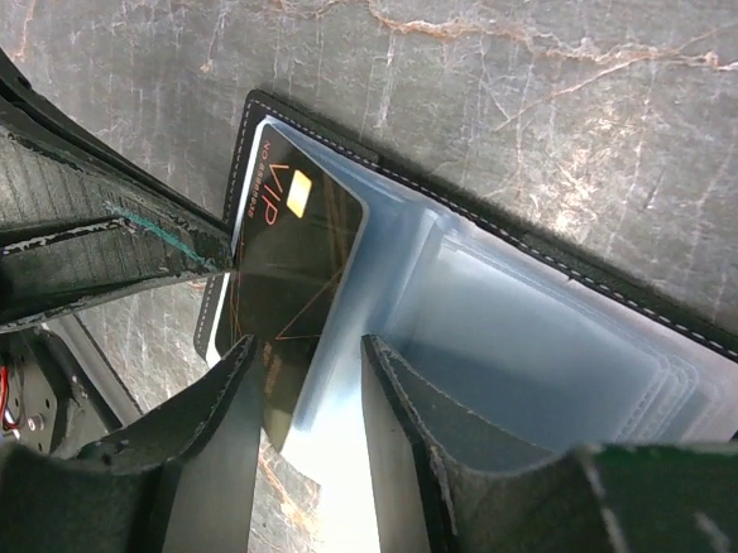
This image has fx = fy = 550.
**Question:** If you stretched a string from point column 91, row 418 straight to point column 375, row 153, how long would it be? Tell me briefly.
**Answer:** Somewhere around 23.6 centimetres.

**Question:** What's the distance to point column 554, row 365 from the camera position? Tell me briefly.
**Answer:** 12.3 centimetres.

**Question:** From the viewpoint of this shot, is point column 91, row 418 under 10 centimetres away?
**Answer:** nope

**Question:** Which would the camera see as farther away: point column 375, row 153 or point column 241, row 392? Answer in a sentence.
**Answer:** It would be point column 375, row 153.

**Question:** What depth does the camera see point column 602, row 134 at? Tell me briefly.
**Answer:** Depth: 11.6 centimetres.

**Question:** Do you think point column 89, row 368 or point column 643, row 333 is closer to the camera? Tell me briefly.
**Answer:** Point column 643, row 333, by the look of it.

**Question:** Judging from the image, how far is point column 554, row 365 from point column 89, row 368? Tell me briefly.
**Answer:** Best guess: 26.3 centimetres.

